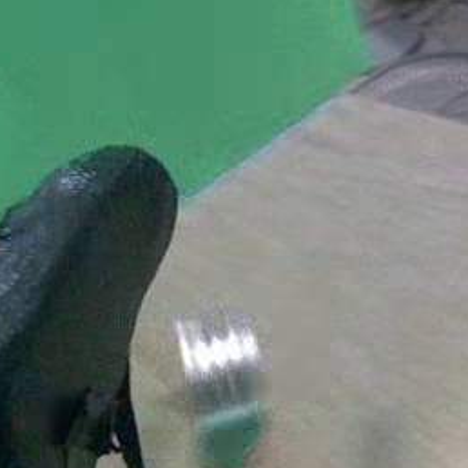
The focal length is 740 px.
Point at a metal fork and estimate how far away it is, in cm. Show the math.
Position in the image: (218, 343)
Edge pixels: (198, 445), (259, 434)
Size in pixels = √((259 - 198)² + (445 - 434)²) = 62 px
Real size ≈ 2.5 cm
Depth = focal length · real size / size in pixels = 740 · 2.5 / 62 = 29.8 cm
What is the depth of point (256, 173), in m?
0.443
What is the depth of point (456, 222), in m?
0.361
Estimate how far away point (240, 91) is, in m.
0.433
